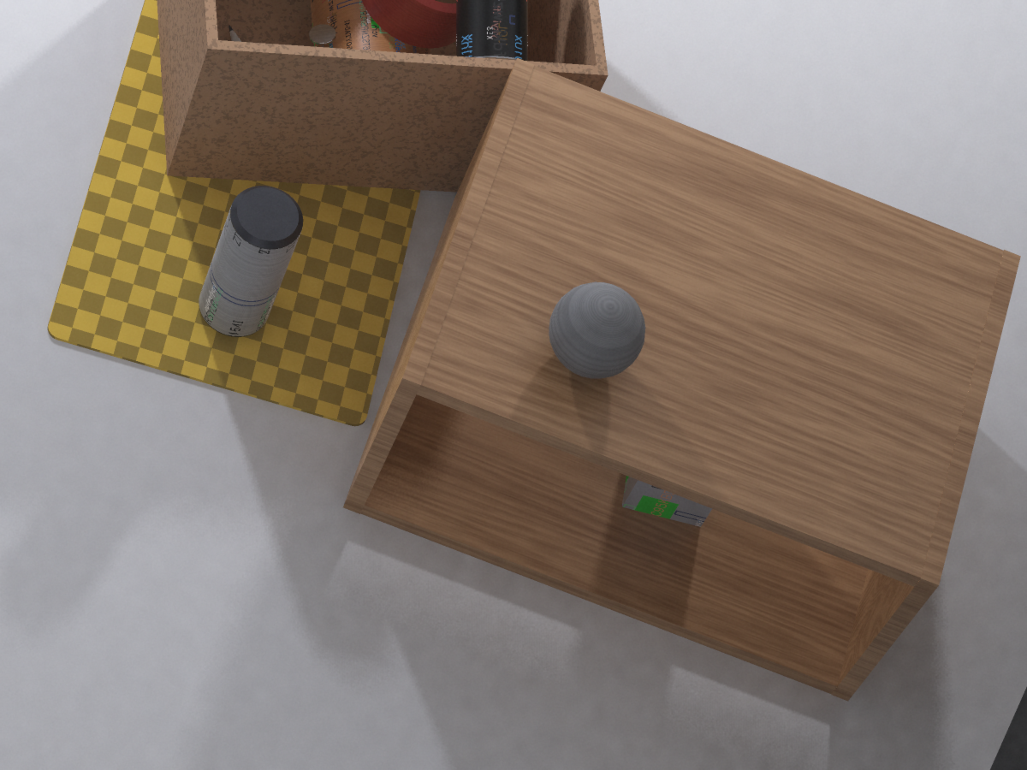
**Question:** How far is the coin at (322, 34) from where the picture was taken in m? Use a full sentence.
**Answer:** The depth at the coin at (322, 34) is 2.79 metres.

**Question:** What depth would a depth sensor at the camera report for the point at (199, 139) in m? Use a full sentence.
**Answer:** The point at (199, 139) has a depth from the camera of 2.74 metres.

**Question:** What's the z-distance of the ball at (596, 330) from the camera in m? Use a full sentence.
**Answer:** Along the camera's viewing axis, the ball at (596, 330) is 2.51 metres out.

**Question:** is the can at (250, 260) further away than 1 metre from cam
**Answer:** yep

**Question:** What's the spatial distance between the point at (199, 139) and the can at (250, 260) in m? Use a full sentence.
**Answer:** The point at (199, 139) and the can at (250, 260) are 0.15 metres apart.

